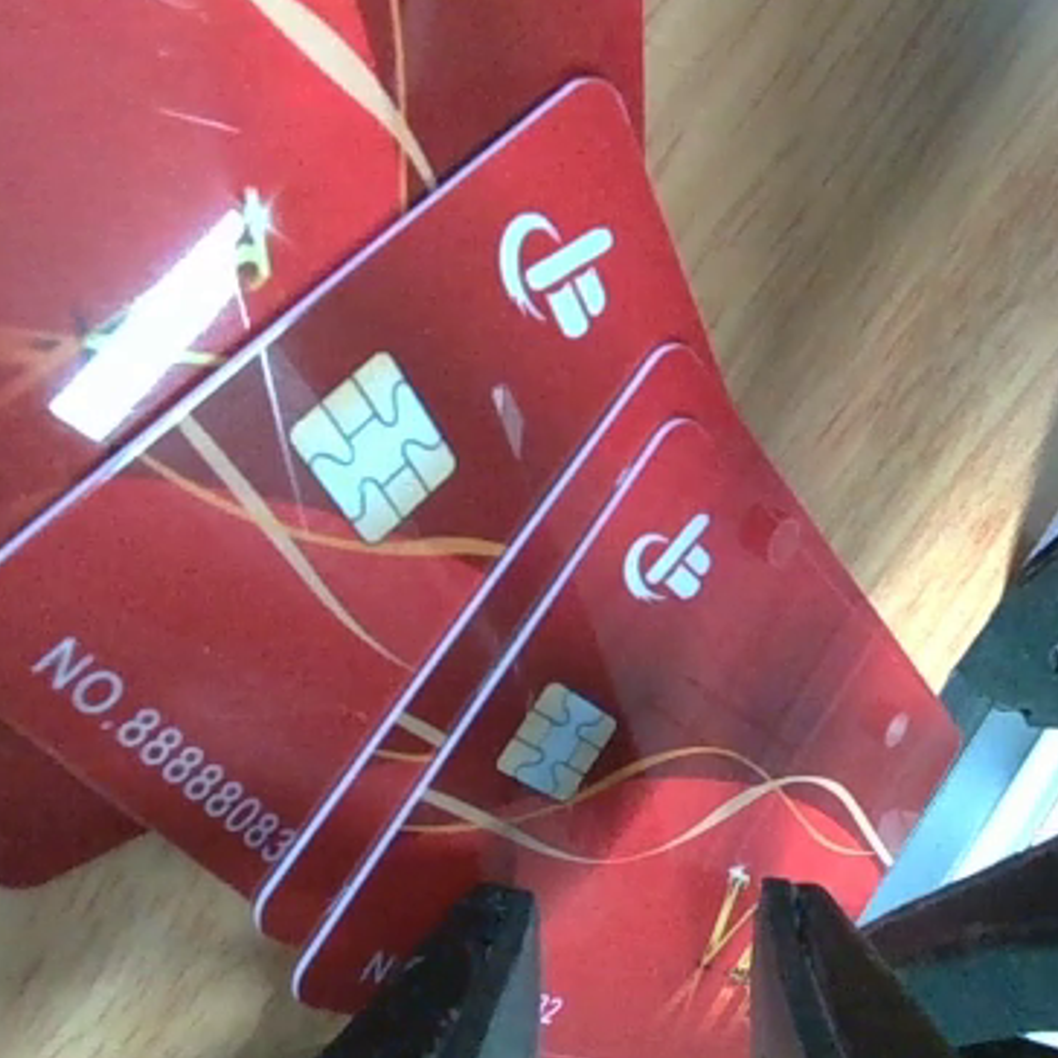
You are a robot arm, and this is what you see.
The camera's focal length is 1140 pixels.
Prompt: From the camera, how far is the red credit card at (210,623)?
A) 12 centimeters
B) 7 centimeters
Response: B

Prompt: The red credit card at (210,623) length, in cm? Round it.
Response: 6 centimeters

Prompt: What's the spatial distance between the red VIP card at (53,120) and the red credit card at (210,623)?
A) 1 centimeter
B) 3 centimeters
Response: B

